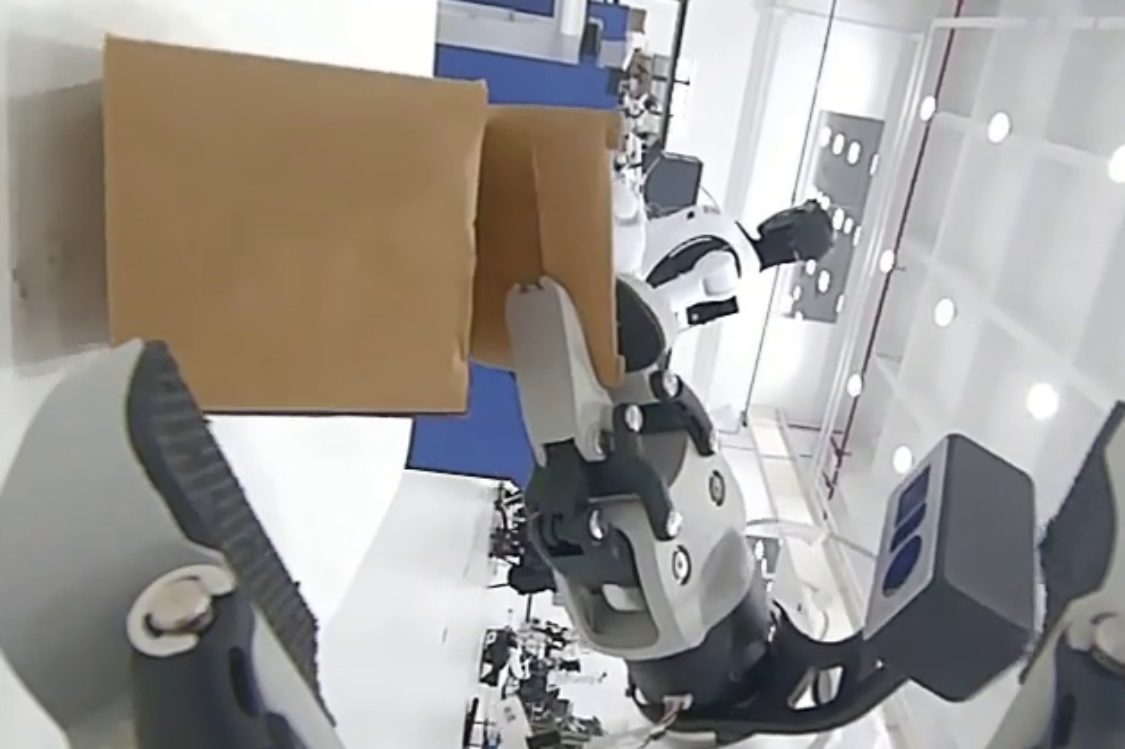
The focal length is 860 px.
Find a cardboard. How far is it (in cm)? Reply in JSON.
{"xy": [319, 233], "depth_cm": 20.3}
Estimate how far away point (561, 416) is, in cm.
23.5
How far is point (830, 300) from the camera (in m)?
7.608
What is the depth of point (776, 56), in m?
7.213
